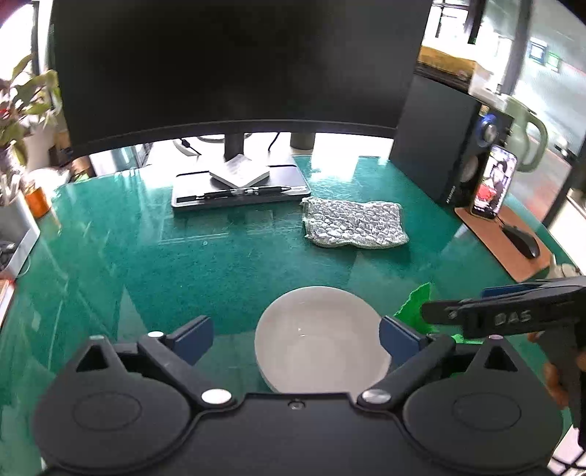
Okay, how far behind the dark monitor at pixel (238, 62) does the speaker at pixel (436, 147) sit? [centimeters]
The speaker at pixel (436, 147) is farther by 17.2cm.
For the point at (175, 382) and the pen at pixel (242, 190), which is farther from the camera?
The pen at pixel (242, 190) sits farther back.
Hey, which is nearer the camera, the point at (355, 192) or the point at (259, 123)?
Should be the point at (259, 123).
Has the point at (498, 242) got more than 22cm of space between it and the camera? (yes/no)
Yes.
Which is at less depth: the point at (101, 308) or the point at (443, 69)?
The point at (101, 308) is closest.
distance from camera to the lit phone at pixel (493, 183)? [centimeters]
It's roughly 43.3cm from the lens.
